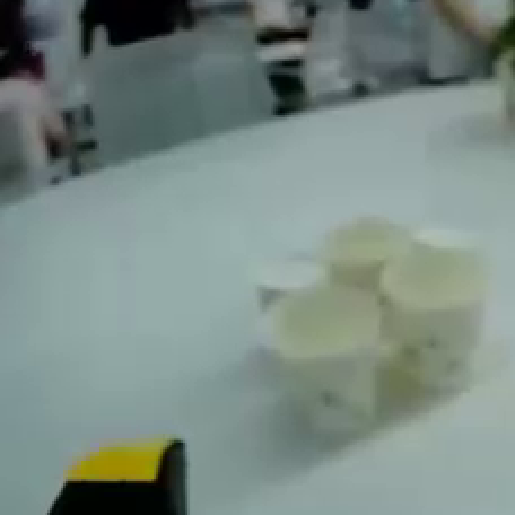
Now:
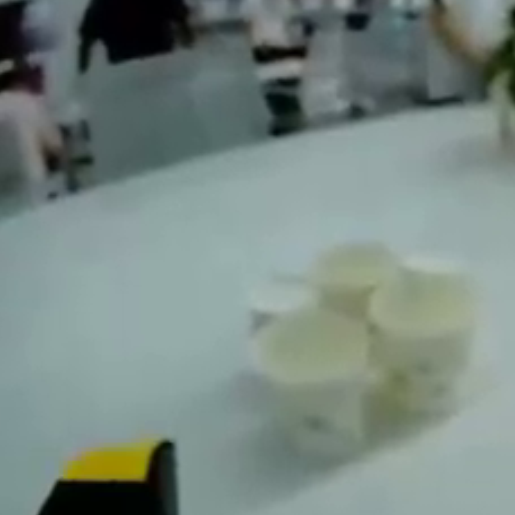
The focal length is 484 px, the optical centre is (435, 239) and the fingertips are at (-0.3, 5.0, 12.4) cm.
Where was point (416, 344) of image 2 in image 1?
[428, 317]
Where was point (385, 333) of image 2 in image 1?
[396, 306]
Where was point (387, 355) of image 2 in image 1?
[399, 328]
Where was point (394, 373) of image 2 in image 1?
[405, 347]
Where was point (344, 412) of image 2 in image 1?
[356, 386]
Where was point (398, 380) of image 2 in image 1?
[410, 354]
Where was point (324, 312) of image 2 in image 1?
[334, 287]
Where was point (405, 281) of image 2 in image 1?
[415, 255]
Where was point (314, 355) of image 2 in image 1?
[325, 330]
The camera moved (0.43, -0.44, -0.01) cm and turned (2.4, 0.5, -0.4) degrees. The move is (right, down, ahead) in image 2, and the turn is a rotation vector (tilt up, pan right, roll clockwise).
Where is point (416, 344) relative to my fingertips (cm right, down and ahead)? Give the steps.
Match in image 1: (428, 317)
Lens distortion: small
With the camera's turn undone = (428, 317) rotated by (-2.4, -0.5, 0.4) degrees = (423, 338)
Disparity in x = 423 - 416 = 7 px, too small to triangulate
Depth by eye ≈ 29.3 cm
Right of the camera ≈ -1.1 cm
Down from the camera ≈ 6.5 cm
From the fingertips = (right, down, depth) - fingertips = (-1.1, 6.5, 29.3) - (-0.3, 5.0, 12.4) = (-0.8, 1.5, 16.9) cm
Is that point where the fingertips would close? no
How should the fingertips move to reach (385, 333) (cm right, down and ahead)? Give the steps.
Match in image 1: (396, 306)
Lens distortion: small
With the camera's turn undone = (396, 306) rotated by (-2.4, -0.5, 0.4) degrees = (391, 327)
Disparity in x = 391 - 385 = 6 px, too small to triangulate
Depth by eye ≈ 29.5 cm
Right of the camera = (x - centre x) · depth / focal length = (385 - 435) · 29.5 / 484 = -3.0 cm
Down from the camera = (y - centre y) · depth / focal length = (333 - 239) · 29.5 / 484 = 5.7 cm
From the fingertips = (right, down, depth) - fingertips = (-3.0, 5.7, 29.5) - (-0.3, 5.0, 12.4) = (-2.7, 0.7, 17.1) cm
Is that point where the fingertips would close? no
